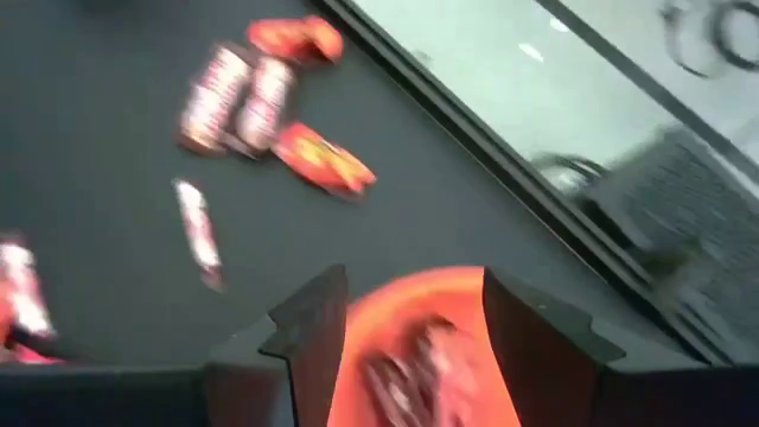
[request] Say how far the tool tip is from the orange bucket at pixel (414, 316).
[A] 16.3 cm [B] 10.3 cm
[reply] A
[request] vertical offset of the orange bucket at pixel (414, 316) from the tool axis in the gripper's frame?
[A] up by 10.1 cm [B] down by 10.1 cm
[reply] B
